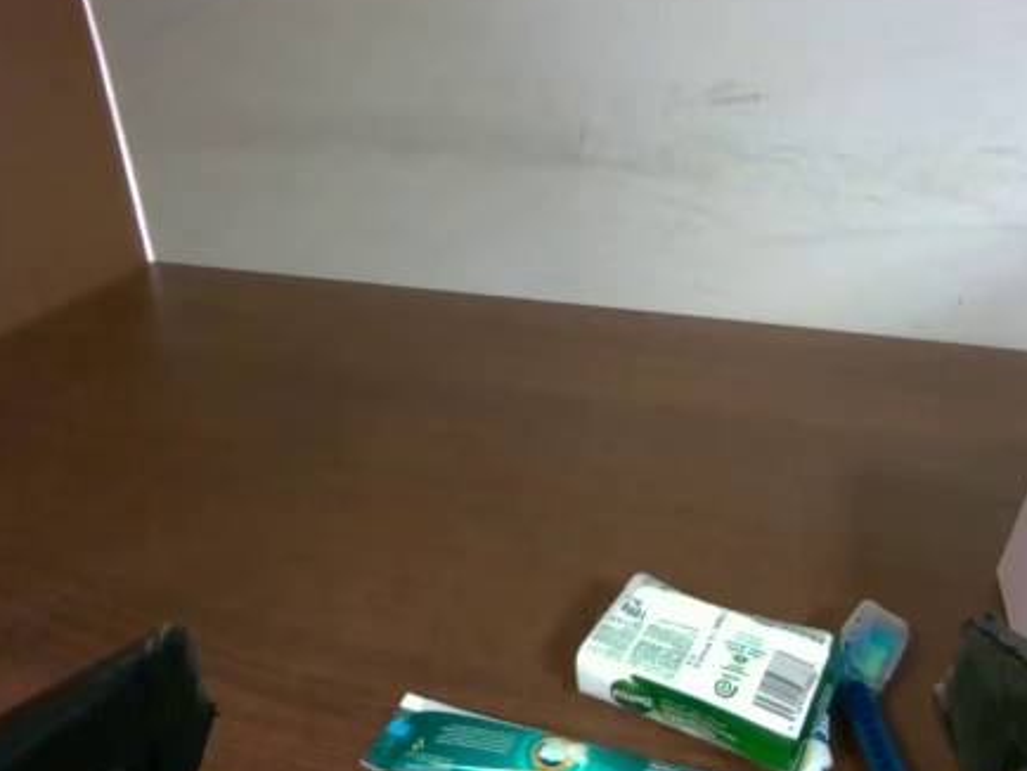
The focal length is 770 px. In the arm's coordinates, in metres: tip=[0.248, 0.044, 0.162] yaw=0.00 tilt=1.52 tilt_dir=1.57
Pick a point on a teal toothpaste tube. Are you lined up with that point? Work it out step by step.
Teal toothpaste tube: at (446, 746)
Spot straight below the gripper: below the picture
Gap right in the picture ≈ -0.042 m
Gap up in the picture ≈ 0.108 m
Picture right, in the arm's axes = (cos(yaw), sin(yaw)) = (cos(0.00), sin(0.00)) = (1.000, 0.000)
Picture up, in the arm's axes = (-sin(yaw), cos(yaw)) = (0.000, 1.000)
Move = gap right × picture right + gap up × picture up = -0.042 × (1.000, 0.000) + 0.108 × (0.000, 1.000) = (-0.042, 0.108) m
Target = tip + move = (0.248, 0.044) + (-0.042, 0.108) = (0.206, 0.152) m
Distance to move = √((-0.042)² + 0.108²) = 0.116 m
Lined up (within 0.02 m)? 0.116 ≥ 0.02, so no
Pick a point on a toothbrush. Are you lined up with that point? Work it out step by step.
Toothbrush: at (876, 635)
Spot straight below the gripper: below the picture
Gap right in the picture ≈ 0.126 m
Gap up in the picture ≈ 0.159 m
Picture right, in the arm's axes = (cos(yaw), sin(yaw)) = (cos(0.00), sin(0.00)) = (1.000, 0.000)
Picture up, in the arm's axes = (-sin(yaw), cos(yaw)) = (0.000, 1.000)
Move = gap right × picture right + gap up × picture up = 0.126 × (1.000, 0.000) + 0.159 × (0.000, 1.000) = (0.126, 0.159) m
Target = tip + move = (0.248, 0.044) + (0.126, 0.159) = (0.374, 0.203) m
Distance to move = √(0.126² + 0.159²) = 0.203 m
Lined up (within 0.02 m)? 0.203 ≥ 0.02, so no
